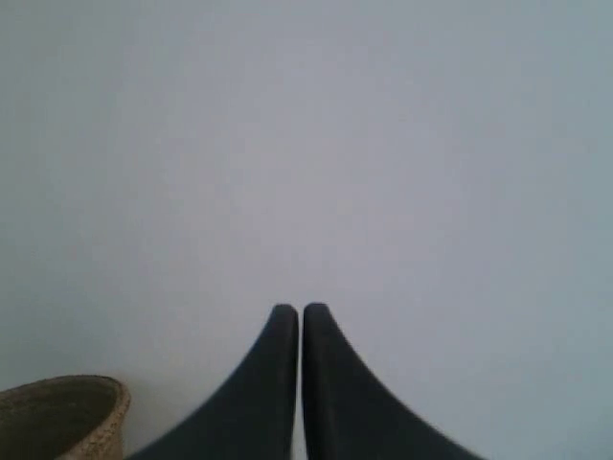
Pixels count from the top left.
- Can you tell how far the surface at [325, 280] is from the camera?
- Roughly 24.0 in
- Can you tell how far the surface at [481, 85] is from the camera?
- Roughly 22.9 in
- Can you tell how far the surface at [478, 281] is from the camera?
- Roughly 24.2 in
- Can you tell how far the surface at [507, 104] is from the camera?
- Roughly 23.1 in
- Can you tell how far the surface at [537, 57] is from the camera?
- Roughly 22.9 in
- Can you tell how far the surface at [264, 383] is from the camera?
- Roughly 3.1 in
